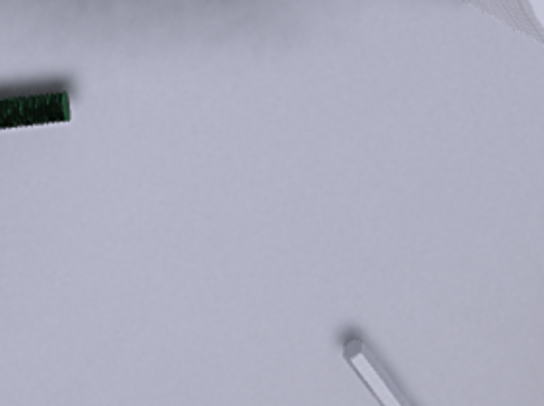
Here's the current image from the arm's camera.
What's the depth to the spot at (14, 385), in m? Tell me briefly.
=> Approximately 0.213 m.
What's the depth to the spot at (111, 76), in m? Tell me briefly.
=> Approximately 0.168 m.
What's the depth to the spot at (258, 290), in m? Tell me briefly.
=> Approximately 0.211 m.
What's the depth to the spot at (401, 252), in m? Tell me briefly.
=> Approximately 0.213 m.
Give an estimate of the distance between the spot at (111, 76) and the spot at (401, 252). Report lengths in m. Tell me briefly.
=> ~0.102 m
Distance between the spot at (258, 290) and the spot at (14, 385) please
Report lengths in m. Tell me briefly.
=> I get 0.079 m.
